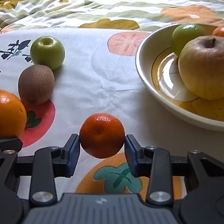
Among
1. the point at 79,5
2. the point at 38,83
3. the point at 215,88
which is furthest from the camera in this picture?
the point at 79,5

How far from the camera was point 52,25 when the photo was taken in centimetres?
85.6

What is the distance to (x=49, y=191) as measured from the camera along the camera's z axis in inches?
2.51

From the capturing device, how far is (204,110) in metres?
0.20

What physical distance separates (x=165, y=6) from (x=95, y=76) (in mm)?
749

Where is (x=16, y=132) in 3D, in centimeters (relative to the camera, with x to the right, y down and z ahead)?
(-8.8, 2.1, 17.0)

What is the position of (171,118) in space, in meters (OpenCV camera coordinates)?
(0.065, 0.008, 0.212)

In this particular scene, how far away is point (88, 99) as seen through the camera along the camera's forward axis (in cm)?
24.5

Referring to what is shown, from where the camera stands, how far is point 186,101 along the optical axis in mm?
216

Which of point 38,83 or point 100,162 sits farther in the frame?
point 38,83

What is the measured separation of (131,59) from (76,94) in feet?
0.32

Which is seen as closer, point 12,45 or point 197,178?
point 197,178

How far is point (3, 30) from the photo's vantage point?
2.996ft

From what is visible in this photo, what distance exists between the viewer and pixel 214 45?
7.16 inches

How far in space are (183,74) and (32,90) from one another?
0.581 ft

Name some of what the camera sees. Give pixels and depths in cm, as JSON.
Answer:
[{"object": "mandarin", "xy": [101, 135], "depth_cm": 13.2}]

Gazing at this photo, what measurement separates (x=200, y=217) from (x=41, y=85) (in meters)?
0.23

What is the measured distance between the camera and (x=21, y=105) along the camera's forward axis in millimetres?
179
